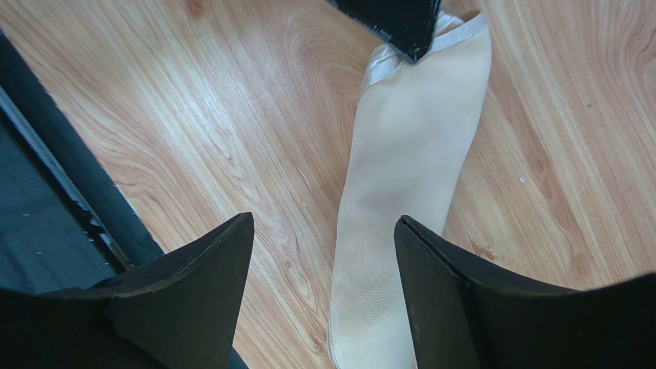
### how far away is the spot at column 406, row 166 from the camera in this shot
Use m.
0.194 m

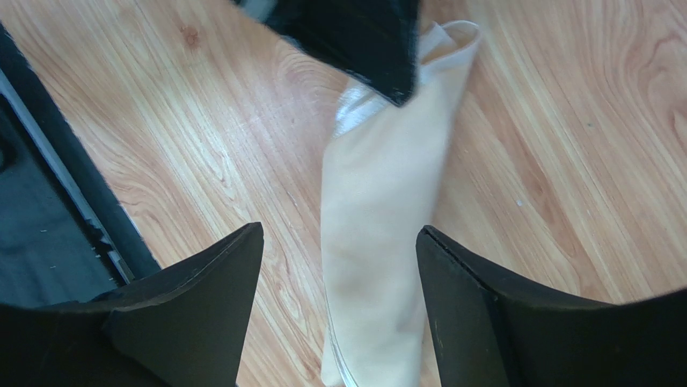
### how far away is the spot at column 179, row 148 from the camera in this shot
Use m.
0.250 m

